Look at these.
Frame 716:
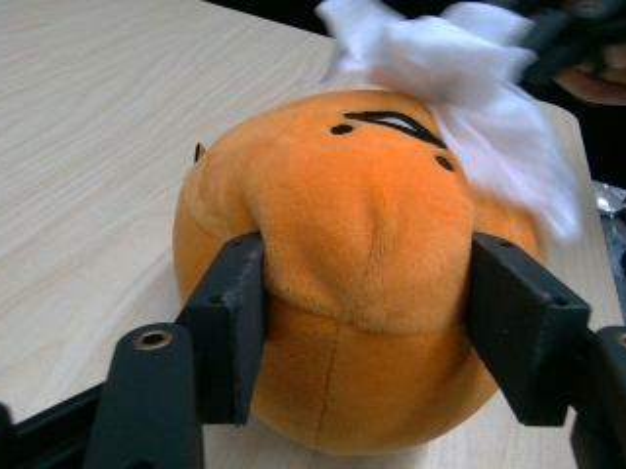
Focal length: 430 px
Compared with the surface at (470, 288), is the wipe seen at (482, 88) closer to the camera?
no
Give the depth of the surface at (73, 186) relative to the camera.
About 23.5 cm from the camera.
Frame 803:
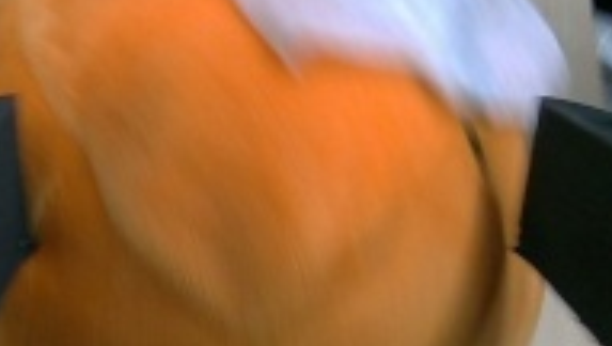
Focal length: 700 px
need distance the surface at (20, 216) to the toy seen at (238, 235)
Straight line: 3.0 cm.
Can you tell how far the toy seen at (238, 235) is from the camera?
The depth is 9.9 cm.
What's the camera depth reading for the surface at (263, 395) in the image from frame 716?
Around 9.7 cm.
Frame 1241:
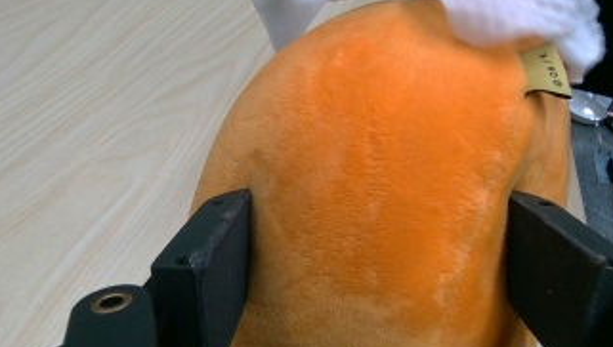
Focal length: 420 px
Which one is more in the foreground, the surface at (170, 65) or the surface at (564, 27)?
the surface at (564, 27)
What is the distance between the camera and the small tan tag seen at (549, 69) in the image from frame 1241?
9.2 cm or so.
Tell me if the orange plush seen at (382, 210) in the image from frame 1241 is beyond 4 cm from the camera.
yes
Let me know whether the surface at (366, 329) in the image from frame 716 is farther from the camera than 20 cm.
no
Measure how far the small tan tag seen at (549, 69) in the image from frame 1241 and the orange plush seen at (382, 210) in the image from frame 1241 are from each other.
I get 5.3 cm.
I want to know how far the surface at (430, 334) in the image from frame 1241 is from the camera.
Looks like 7.6 cm.
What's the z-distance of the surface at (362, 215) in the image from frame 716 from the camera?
I'd estimate 8.7 cm.
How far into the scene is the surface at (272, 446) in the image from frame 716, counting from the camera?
Its depth is about 15.2 cm.
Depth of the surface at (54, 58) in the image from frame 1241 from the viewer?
Its depth is about 28.4 cm.
